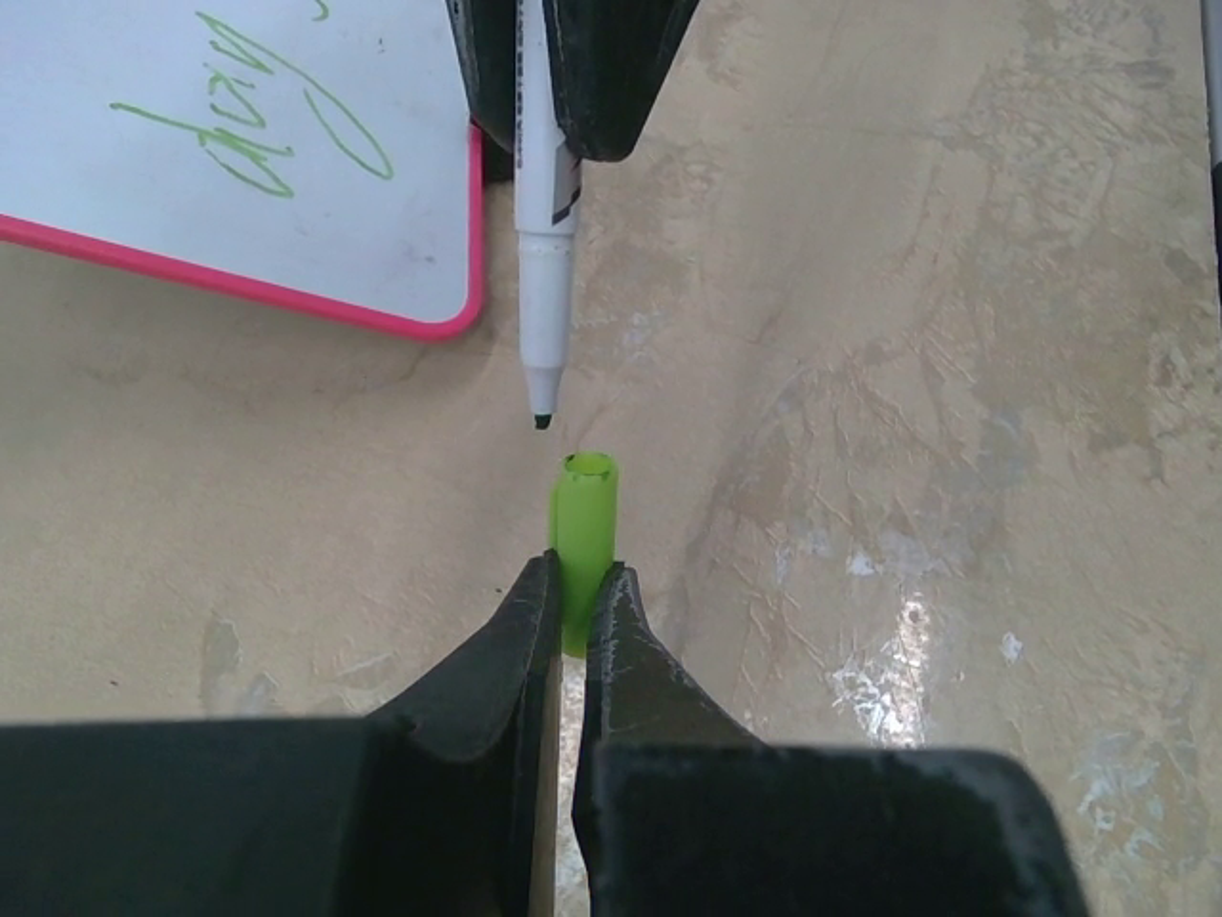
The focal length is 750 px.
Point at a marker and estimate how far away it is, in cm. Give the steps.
Pixel: (545, 163)
Opposite edges: (547, 41), (547, 426)
Size in pixels = 426 - 41 = 385 px
True size ~ 5.7 cm
Distance from the camera = focal length * true size / size in pixels = 750 * 5.7 / 385 = 11.1 cm
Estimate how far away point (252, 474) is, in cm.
28.8
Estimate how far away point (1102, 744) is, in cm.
22.8
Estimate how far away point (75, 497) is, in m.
0.288
